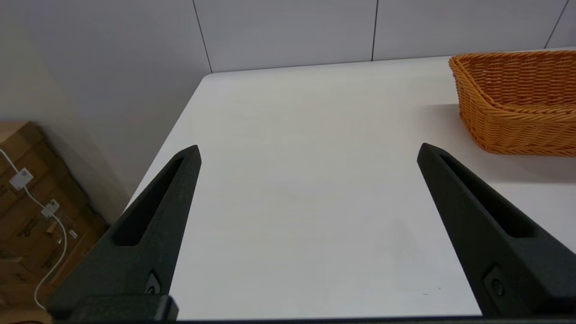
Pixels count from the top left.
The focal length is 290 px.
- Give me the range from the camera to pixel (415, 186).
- Pixel (415, 186) sits about 15.4 inches away.
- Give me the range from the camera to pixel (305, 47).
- Pixel (305, 47) sits about 27.5 inches away.
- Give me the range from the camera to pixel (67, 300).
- Pixel (67, 300) sits about 2.4 inches away.
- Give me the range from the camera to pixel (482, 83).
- Pixel (482, 83) sits about 20.2 inches away.
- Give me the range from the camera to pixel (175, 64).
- Pixel (175, 64) sits about 28.6 inches away.
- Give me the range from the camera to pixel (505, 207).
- Pixel (505, 207) sits about 3.4 inches away.
